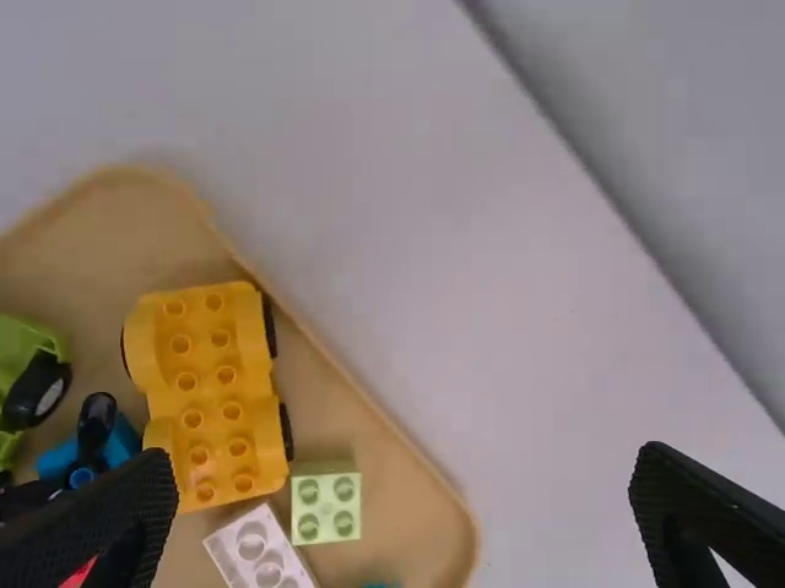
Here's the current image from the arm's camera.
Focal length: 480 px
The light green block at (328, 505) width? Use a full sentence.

The light green block at (328, 505) has a width of 3.3 cm.

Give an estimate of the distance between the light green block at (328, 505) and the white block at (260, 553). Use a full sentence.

distance from the light green block at (328, 505) to the white block at (260, 553) is roughly 3.8 cm

